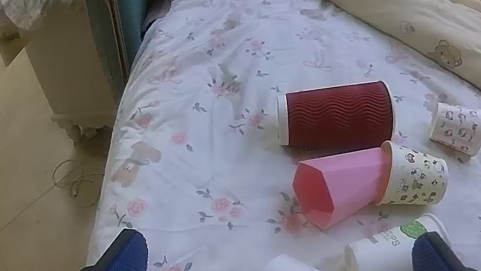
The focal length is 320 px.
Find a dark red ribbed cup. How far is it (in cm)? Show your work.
Position in the image: (337, 120)
Opposite edges: (278, 127), (393, 113)
Apparent size = √((393 - 278)² + (127 - 113)²) = 116 px
Actual size ≈ 12.9 cm
Depth = focal length × actual size / apparent size = 320 × 12.9 / 116 = 35.6 cm
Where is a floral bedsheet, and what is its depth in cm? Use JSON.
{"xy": [194, 141], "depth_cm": 36.5}
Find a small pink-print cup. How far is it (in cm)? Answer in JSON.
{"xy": [458, 127], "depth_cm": 37.8}
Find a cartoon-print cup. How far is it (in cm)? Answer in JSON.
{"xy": [416, 175], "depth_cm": 30.1}
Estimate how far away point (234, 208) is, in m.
0.317
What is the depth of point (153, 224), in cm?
28.1
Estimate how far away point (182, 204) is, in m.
0.309
